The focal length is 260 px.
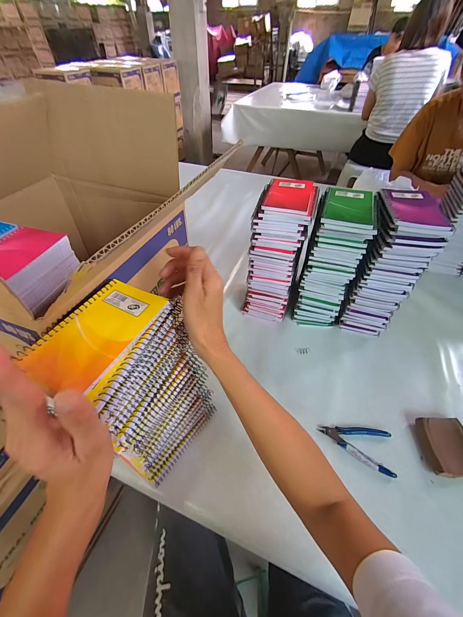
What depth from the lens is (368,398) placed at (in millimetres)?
521

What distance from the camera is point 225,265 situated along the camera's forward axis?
808 millimetres

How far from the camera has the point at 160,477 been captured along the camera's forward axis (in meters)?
0.400

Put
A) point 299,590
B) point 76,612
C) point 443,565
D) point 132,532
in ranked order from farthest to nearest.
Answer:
point 132,532, point 76,612, point 299,590, point 443,565

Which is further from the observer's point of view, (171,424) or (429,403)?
(429,403)

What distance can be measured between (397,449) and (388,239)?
1.181ft

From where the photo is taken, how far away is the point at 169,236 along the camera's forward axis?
43.3 cm

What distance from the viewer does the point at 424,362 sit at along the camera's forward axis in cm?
56.6

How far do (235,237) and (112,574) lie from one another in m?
1.331

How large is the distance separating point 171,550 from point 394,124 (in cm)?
236.7

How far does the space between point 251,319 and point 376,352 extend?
0.966 ft

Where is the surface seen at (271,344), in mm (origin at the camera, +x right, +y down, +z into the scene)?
(91, 86, 608)

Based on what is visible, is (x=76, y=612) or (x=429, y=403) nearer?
(x=429, y=403)

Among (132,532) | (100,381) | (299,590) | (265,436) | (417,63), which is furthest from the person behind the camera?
(417,63)

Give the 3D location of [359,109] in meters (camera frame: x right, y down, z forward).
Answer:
(1.029, -1.592, 2.167)

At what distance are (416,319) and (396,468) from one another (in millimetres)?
393

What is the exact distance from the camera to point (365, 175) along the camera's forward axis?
3.370 ft

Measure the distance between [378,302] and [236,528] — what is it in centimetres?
48.1

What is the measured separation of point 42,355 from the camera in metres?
0.243

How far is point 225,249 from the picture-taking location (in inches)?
33.73

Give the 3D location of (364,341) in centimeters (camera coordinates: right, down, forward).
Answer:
(31.0, 7.9, 61.4)

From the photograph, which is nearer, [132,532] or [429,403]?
[429,403]

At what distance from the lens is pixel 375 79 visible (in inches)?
69.67
